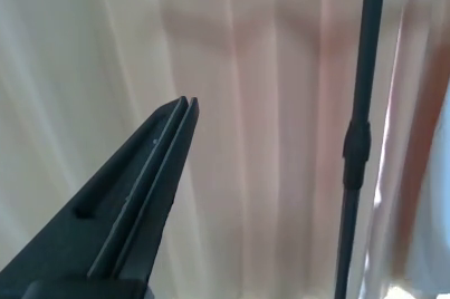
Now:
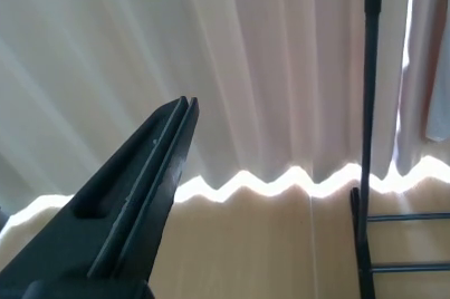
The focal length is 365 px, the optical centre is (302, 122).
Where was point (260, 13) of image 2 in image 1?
[218, 143]
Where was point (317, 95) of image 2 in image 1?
[278, 228]
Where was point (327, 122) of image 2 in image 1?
[287, 255]
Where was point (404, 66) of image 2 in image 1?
[376, 203]
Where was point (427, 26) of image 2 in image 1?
[403, 166]
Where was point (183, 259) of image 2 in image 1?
out of view
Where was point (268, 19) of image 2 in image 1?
[226, 149]
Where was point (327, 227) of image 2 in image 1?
out of view
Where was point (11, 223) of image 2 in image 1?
out of view
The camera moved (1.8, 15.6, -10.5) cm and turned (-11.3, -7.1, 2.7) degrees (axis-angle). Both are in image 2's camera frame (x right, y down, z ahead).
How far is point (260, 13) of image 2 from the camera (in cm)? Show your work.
In image 1: (218, 143)
Lens distortion: small
Corrected for the turn = (218, 143) rotated by (11.3, 7.1, -2.7) degrees = (264, 74)
Shift in y = 74 - 13 = 61 px
Pixels from centre = 74 - 122 = -48 px
Depth = (focal length × move down - pixels from centre × move ahead) / shift = (365 × 15.6 - (-48) × (-10.5)) / 61 = (5694 - 504) / 61 = 5190 / 61 = 85.1 cm
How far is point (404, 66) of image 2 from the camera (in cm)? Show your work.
In image 1: (376, 203)
Lens distortion: small
Corrected for the turn = (376, 203) rotated by (11.3, 7.1, -2.7) degrees = (424, 126)
Shift in y = 126 - 66 = 60 px
Pixels from centre = 126 - 122 = 4 px
Depth = (focal length × move down - pixels from centre × move ahead) / shift = (365 × 15.6 - 4 × (-10.5)) / 60 = (5694 - (-42)) / 60 = 5736 / 60 = 95.6 cm
